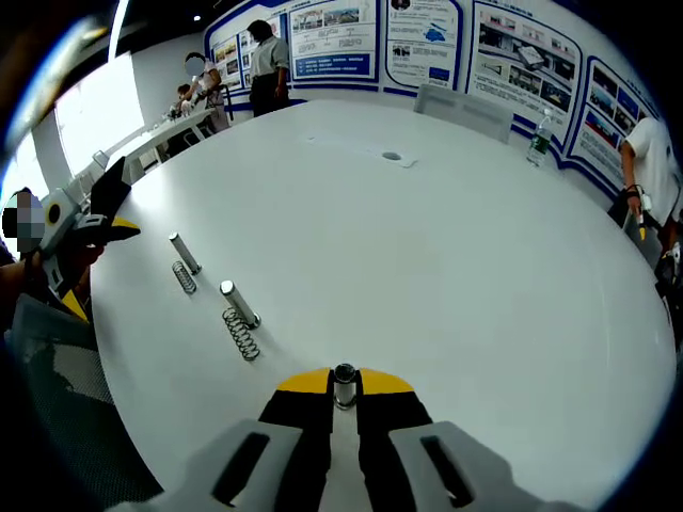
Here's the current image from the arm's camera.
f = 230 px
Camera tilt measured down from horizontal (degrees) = 48 deg
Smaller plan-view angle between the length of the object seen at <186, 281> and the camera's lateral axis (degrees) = 38 deg
